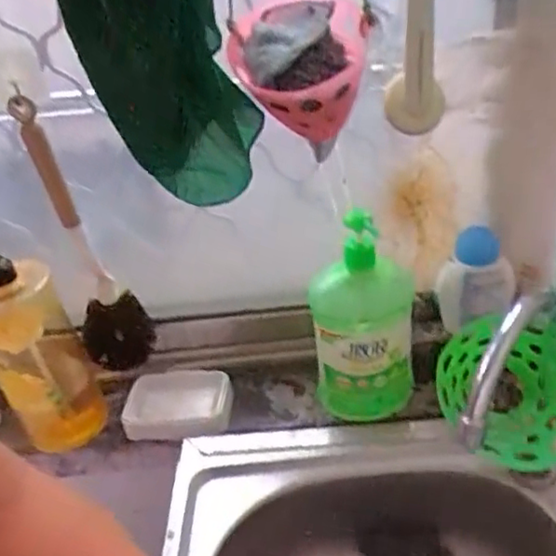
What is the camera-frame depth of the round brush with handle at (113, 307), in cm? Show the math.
Edges: (8, 99), (148, 359)
Real size across the view ~ 33.2 cm
Apparent size = sqrt((148 - 8)**2 + (359 - 99)**2) = 295 px
Focal length ~ 620 px
Distance from the camera = focal length * real size / apparent size = 620 * 33.2 / 295 = 69.8 cm
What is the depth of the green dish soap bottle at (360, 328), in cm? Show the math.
Edges: (360, 208), (360, 422)
Real size across the view ~ 24.9 cm
Apparent size = 422 - 208 = 214 px
Distance from the camera = focal length * real size / apparent size = 620 * 24.9 / 214 = 72.1 cm
